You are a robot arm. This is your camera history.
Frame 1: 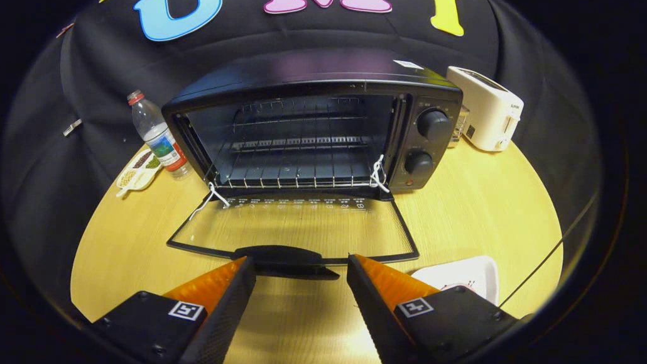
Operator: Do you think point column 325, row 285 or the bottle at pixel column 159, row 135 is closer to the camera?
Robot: It's point column 325, row 285.
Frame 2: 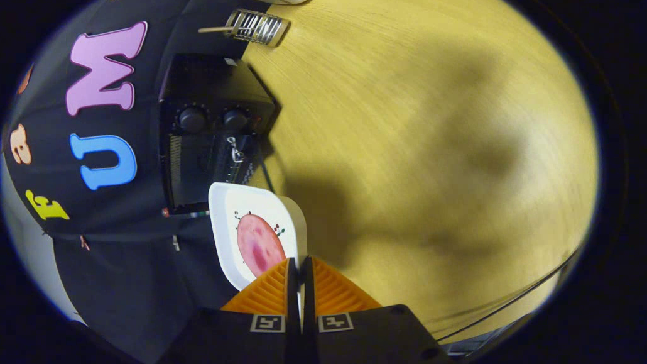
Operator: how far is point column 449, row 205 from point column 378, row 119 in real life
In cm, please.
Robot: They're about 12.5 centimeters apart.
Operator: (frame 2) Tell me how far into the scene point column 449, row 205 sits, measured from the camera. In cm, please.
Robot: About 16.7 centimeters from the camera.
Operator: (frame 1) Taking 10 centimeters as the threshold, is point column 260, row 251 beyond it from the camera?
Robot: yes
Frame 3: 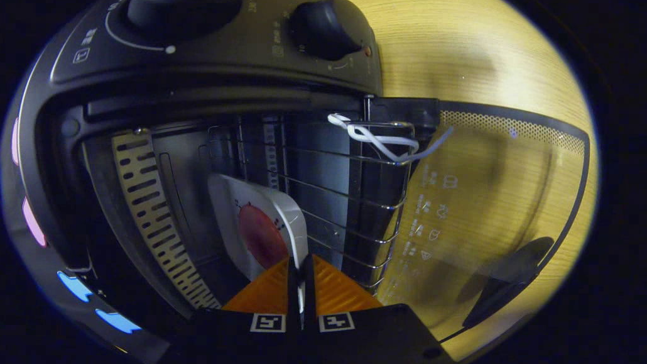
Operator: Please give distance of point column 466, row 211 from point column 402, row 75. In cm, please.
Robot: Straight line: 11.9 centimeters.
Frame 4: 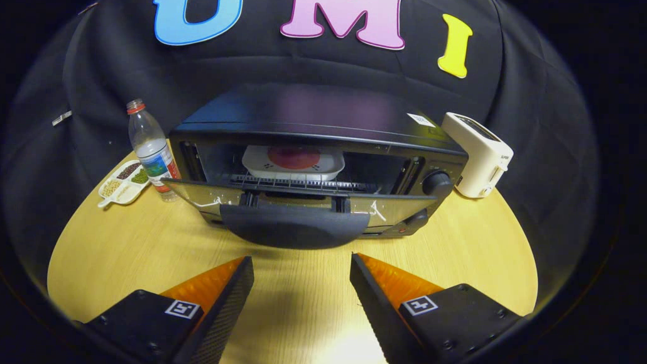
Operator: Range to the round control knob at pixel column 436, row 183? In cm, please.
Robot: 17.8 centimeters from the camera.
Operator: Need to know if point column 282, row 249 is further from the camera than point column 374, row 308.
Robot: yes
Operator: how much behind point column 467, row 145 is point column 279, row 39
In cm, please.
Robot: My estimate is 7.4 centimeters.
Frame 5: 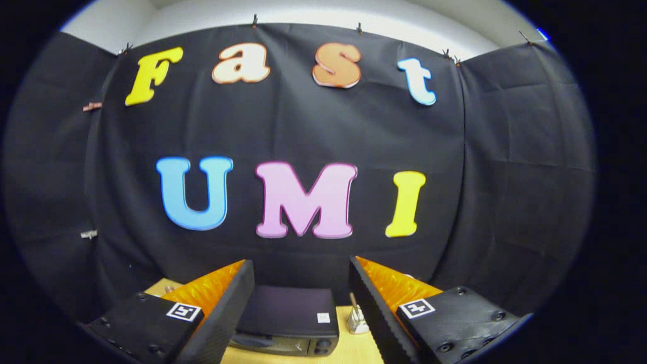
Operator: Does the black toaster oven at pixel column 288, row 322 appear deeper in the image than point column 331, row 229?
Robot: no
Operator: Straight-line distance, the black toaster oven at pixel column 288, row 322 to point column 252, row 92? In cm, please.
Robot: They're about 84.9 centimeters apart.
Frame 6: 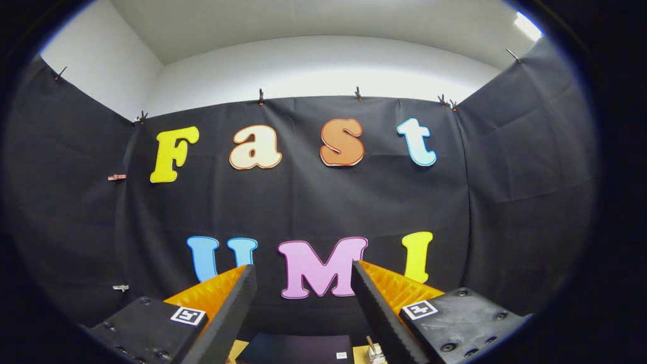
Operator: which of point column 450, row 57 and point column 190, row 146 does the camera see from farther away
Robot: I think point column 450, row 57.
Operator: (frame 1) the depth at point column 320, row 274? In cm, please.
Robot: Its depth is about 21.6 centimeters.
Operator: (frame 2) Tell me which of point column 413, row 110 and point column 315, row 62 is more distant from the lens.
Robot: I think point column 315, row 62.
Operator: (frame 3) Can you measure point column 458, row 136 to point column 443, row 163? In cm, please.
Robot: approx 2.4 centimeters
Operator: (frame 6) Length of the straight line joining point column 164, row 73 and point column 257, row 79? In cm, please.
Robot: It's about 115.6 centimeters.
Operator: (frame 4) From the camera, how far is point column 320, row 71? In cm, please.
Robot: Point column 320, row 71 sits about 51.8 centimeters away.
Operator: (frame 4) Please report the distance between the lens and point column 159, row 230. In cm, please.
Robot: The depth is 22.7 centimeters.
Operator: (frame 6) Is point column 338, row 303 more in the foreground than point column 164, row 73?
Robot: yes
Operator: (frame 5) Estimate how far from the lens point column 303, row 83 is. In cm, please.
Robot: It's roughly 65.2 centimeters from the lens.
